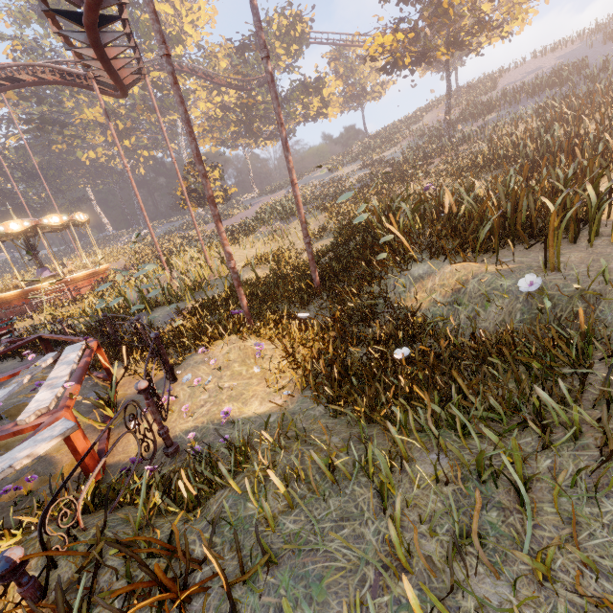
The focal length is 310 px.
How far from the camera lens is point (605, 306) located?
139 inches

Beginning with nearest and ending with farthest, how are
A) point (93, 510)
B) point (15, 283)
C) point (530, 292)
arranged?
point (93, 510), point (530, 292), point (15, 283)

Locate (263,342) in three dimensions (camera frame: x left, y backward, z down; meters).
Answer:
(0.88, -6.30, 0.74)

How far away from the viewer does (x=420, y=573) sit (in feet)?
5.09

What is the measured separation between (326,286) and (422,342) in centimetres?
372

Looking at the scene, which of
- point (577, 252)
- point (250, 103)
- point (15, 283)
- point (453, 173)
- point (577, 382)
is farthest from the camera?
point (250, 103)

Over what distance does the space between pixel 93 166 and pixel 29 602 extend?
78.6 metres

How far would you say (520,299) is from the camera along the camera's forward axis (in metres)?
4.38

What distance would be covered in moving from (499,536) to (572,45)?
61969mm

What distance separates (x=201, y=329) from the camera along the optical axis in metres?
7.35

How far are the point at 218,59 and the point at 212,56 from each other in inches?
110

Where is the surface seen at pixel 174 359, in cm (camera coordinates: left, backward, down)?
(296, -688, 119)

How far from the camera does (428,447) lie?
2404 millimetres

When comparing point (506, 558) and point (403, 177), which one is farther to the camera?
point (403, 177)

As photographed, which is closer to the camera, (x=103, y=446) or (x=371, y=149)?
(x=103, y=446)

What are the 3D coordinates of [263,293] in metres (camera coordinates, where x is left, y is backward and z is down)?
(1.48, -10.63, -0.45)

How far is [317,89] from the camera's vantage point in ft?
118

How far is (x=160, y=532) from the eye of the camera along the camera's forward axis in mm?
2311

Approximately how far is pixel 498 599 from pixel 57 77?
2392 cm

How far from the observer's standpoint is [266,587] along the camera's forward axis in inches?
65.7

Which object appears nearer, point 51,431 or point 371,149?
point 51,431

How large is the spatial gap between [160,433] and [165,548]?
2070 mm

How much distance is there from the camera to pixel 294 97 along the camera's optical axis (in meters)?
38.0
